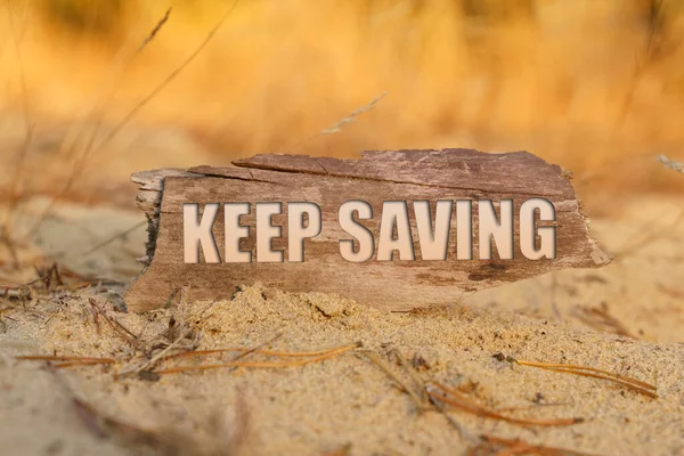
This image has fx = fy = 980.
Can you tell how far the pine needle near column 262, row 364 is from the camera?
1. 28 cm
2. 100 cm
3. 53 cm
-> 1. 28 cm
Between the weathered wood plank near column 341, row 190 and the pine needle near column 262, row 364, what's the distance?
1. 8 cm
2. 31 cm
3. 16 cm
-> 1. 8 cm
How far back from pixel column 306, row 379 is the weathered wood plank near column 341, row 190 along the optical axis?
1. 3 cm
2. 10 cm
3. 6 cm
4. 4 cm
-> 3. 6 cm
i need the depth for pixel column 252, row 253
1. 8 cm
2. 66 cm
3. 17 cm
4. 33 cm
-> 4. 33 cm
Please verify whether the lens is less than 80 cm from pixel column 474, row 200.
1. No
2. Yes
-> 2. Yes
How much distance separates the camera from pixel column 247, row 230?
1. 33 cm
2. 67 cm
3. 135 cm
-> 1. 33 cm
